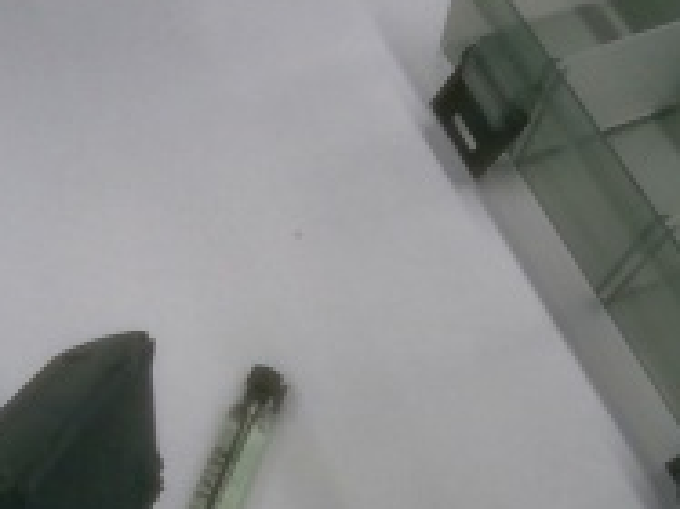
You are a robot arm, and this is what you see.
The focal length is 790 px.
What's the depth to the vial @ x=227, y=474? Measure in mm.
It's 179 millimeters away.
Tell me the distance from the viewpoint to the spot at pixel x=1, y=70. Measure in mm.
Roughly 230 millimeters from the viewpoint.
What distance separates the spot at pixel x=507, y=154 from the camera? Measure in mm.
I'd estimate 232 millimeters.
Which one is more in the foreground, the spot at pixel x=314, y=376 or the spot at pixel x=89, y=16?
That's the spot at pixel x=314, y=376.
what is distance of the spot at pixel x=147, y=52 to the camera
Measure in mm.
Depth: 239 millimeters.
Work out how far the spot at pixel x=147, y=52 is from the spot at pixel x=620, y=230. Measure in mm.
143 millimeters or so.
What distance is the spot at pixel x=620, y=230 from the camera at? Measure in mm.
Roughly 191 millimeters.
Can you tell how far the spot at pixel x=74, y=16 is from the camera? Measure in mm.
Depth: 242 millimeters.
